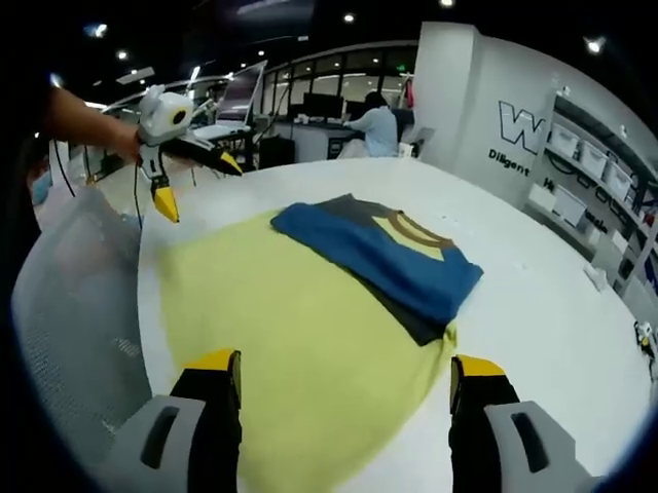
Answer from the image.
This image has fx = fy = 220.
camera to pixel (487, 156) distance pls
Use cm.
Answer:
187.7 cm.
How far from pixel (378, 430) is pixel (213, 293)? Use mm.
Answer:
225 mm.
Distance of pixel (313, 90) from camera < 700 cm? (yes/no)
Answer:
Yes.
